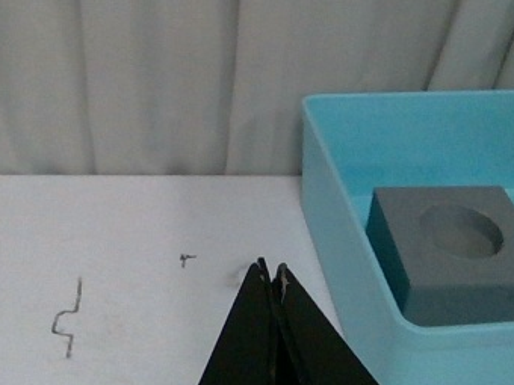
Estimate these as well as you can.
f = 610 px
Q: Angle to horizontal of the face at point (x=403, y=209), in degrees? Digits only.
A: 2
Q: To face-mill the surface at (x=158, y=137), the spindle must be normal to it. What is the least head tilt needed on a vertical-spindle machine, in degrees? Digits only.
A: 83
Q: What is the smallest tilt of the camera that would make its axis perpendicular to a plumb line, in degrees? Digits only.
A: 37
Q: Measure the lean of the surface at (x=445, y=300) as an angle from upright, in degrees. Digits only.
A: 2
